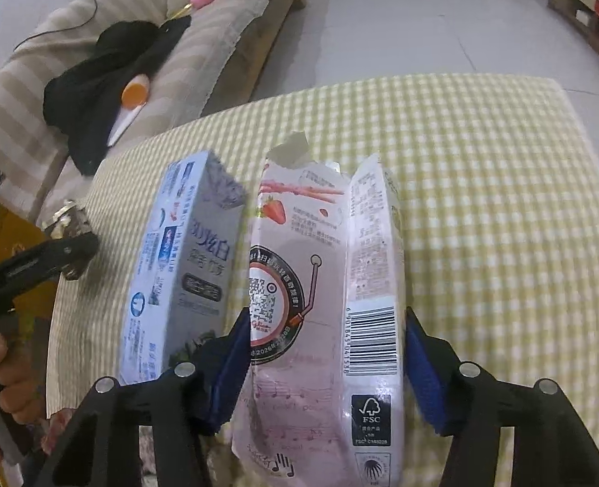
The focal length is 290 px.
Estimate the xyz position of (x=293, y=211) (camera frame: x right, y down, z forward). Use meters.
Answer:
(-0.002, -0.013, 0.120)

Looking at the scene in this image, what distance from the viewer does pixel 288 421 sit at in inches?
3.63

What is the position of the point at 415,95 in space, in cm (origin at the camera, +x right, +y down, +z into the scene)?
(8.4, -11.0, 17.9)

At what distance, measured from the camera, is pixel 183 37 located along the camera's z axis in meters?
0.669

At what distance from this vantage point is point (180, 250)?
131mm

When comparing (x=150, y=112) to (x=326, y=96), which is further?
(x=150, y=112)

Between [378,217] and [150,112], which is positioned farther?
[150,112]

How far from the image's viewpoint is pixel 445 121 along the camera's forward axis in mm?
162

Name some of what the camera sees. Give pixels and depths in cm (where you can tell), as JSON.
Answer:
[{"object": "striped sofa", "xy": [213, 45], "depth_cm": 57.3}, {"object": "blue-white toothpaste box", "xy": [180, 274], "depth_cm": 13.0}, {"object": "pack", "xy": [68, 223]}, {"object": "pink strawberry snack box", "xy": [326, 302], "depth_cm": 11.2}]

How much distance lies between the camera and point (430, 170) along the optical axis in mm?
153

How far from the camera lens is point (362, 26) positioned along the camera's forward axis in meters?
1.024

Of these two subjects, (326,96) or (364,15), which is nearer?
(326,96)

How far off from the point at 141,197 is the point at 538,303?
319mm

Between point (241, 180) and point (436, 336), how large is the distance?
0.162m

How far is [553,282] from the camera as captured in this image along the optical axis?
0.103 m

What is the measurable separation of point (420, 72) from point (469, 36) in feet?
1.268

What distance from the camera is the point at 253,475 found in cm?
12.0

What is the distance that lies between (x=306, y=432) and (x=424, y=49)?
1185mm
